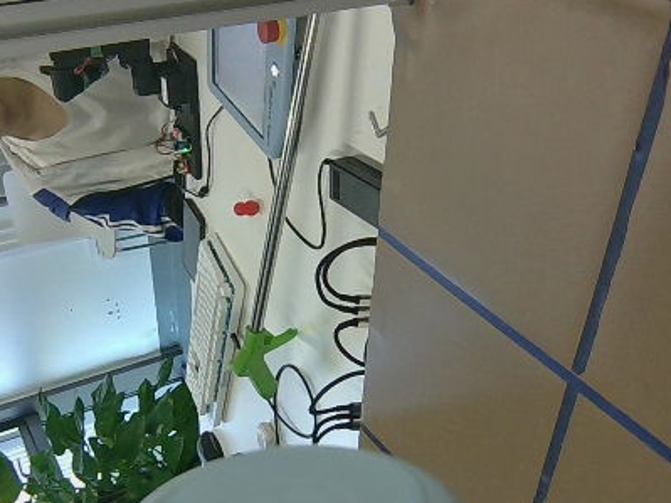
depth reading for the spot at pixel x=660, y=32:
43.9cm
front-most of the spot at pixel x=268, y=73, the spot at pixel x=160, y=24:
the spot at pixel x=160, y=24
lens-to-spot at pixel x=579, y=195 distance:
51.2cm
